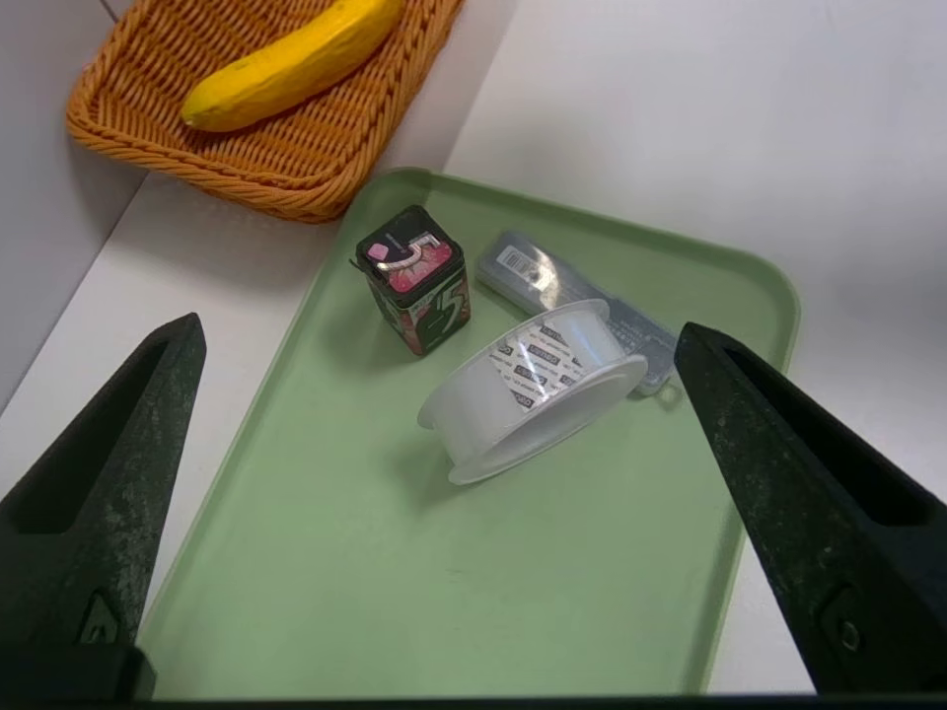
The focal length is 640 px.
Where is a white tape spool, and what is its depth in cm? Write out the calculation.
Location: (537, 390)
Opposite edges: (441, 439), (618, 338)
Apparent size = sqrt((618 - 441)^2 + (439 - 338)^2) = 204 px
True size: about 8.9 cm
Depth = focal length * true size / apparent size = 640 * 8.9 / 204 = 27.9 cm
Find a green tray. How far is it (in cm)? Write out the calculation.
Location: (359, 552)
Opposite edges: (245, 421), (741, 548)
Apparent size = sqrt((741 - 245)^2 + (548 - 421)^2) = 512 px
True size: about 27.5 cm
Depth = focal length * true size / apparent size = 640 * 27.5 / 512 = 34.4 cm
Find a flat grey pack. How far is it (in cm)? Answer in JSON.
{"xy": [555, 286], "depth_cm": 36.3}
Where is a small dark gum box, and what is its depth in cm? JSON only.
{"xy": [416, 279], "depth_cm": 30.5}
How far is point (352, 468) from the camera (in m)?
0.36
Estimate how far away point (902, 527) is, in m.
0.07
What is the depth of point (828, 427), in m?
0.09
